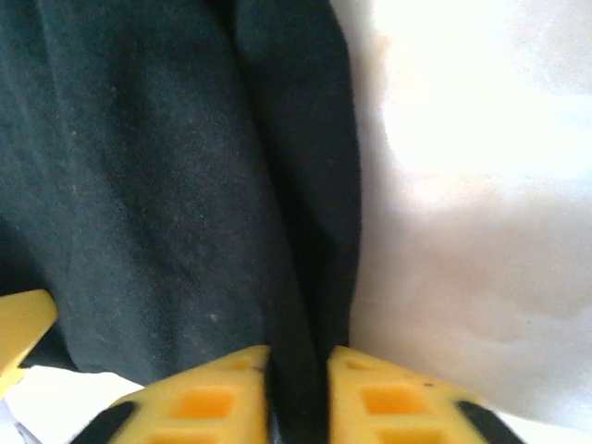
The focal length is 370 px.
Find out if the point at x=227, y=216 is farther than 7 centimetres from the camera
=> Yes.
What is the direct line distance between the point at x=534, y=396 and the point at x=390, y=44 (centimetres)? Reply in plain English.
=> Just about 7.8 centimetres.
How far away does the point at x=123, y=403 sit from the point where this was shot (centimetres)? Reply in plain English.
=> 6.4 centimetres.
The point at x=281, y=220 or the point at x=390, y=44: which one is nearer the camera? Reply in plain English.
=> The point at x=390, y=44 is nearer the lens.
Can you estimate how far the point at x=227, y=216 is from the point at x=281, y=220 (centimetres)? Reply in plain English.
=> My estimate is 1.5 centimetres.
